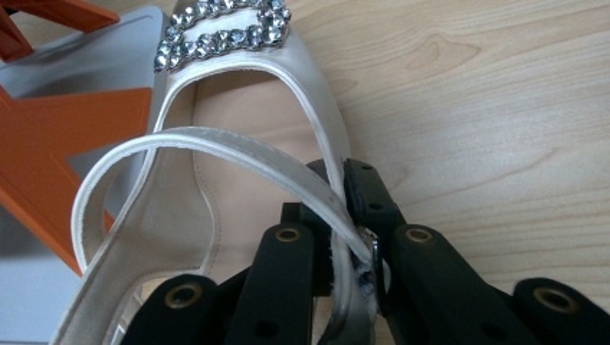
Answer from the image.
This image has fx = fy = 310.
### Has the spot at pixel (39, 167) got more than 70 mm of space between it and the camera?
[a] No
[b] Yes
b

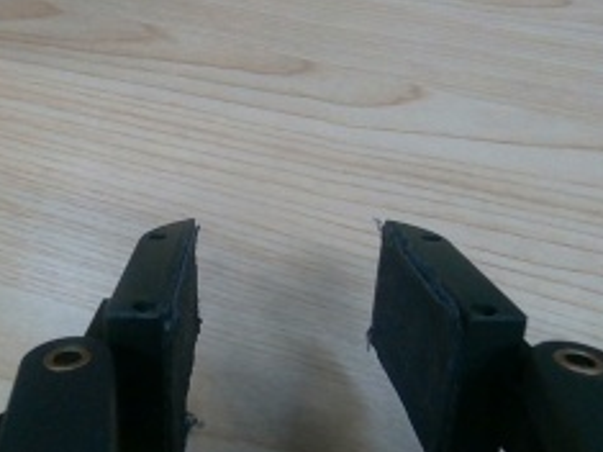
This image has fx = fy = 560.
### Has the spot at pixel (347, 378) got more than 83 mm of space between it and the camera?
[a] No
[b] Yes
b

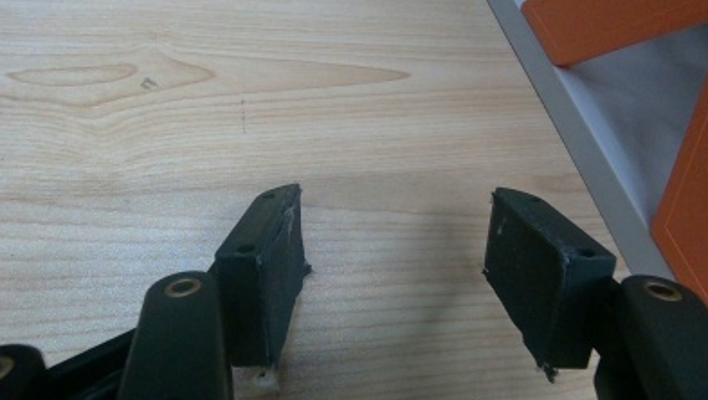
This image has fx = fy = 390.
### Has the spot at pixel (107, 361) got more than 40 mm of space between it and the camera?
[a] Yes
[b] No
a

